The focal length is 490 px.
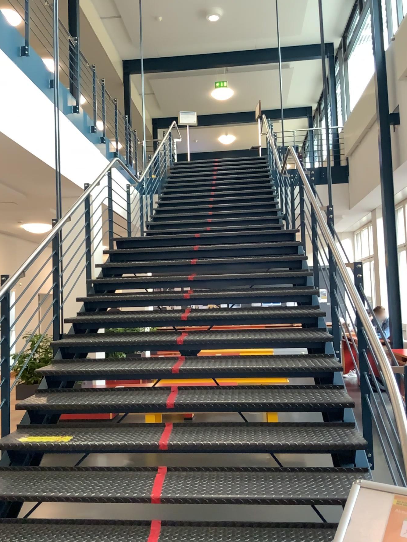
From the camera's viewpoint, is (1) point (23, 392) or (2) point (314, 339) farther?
(2) point (314, 339)

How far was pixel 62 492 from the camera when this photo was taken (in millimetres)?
2539

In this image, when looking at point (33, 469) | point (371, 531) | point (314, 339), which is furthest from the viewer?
point (314, 339)

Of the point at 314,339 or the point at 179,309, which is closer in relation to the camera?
the point at 314,339

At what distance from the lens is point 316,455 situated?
2713 millimetres

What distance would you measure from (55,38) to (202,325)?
116 inches

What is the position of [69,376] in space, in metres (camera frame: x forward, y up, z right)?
(3.48, -0.76, -0.96)

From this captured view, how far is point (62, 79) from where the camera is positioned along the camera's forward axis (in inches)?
181

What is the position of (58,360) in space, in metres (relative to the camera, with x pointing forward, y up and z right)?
(3.68, -0.68, -1.10)

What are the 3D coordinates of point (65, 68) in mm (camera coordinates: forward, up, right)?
(4597, 1929, -1313)

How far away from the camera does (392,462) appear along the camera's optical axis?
7.85ft

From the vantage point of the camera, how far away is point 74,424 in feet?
10.1

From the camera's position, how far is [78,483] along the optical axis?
261 centimetres

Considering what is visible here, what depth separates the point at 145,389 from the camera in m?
3.34

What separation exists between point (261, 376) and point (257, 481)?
0.96m

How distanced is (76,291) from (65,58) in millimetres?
2204

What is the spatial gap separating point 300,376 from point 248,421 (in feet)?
2.00

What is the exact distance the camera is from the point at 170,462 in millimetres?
2718

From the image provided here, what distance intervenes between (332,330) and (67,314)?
7.45 ft

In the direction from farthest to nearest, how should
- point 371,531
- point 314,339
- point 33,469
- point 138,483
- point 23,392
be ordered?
point 314,339, point 23,392, point 33,469, point 138,483, point 371,531

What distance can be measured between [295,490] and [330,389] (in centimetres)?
85

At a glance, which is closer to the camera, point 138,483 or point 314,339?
point 138,483

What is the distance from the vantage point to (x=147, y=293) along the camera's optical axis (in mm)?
4639
